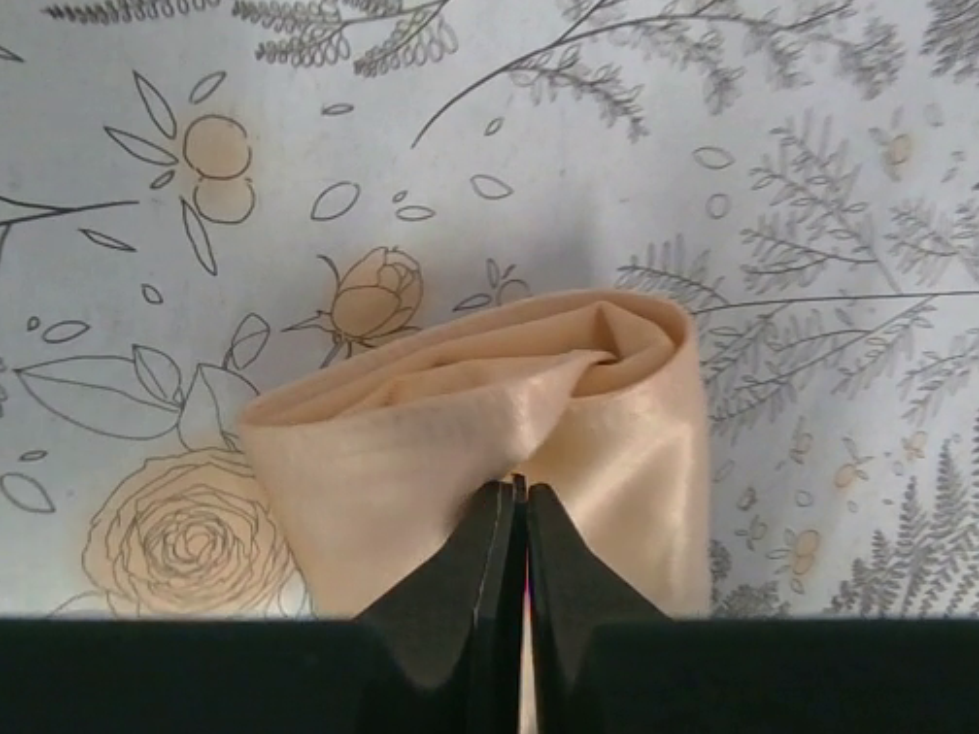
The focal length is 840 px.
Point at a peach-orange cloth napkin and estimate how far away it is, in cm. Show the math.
Location: (548, 391)
Opposite edges: (247, 454), (706, 452)
Size in pixels = sqrt((706 - 247)^2 + (454 - 452)^2) = 459 px
Real size ≈ 8.4 cm
Depth = focal length * real size / size in pixels = 840 * 8.4 / 459 = 15.4 cm
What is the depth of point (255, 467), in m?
0.148
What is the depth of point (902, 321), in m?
0.243
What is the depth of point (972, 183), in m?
0.237
